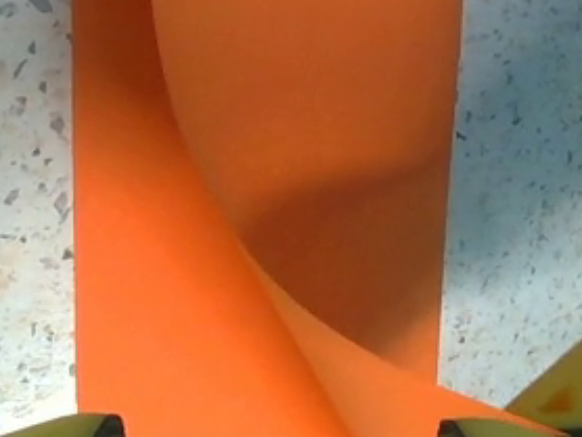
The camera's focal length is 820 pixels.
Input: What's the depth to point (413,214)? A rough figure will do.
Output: 199 millimeters
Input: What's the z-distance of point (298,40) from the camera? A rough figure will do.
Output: 169 millimeters
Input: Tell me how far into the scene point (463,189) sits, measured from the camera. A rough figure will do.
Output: 208 millimeters
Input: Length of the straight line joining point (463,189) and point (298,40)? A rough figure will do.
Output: 65 millimeters
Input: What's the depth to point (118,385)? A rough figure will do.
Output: 162 millimeters
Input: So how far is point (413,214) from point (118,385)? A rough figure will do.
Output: 81 millimeters
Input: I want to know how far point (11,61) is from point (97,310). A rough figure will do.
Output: 49 millimeters
